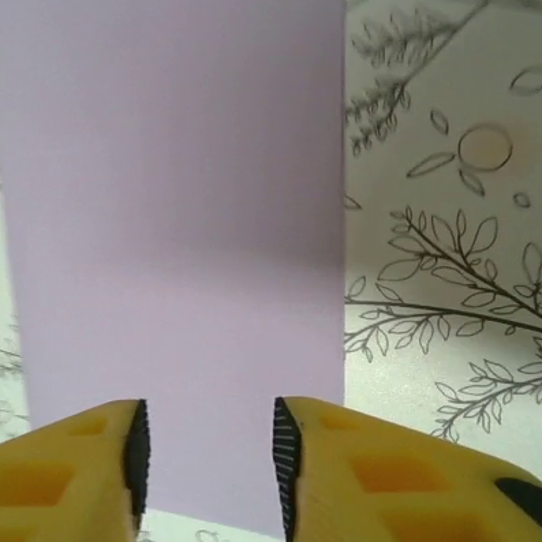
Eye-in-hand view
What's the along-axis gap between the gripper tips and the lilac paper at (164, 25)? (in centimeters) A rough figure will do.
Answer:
6 centimeters
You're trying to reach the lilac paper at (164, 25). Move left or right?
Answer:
left
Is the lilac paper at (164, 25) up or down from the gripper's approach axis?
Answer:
up
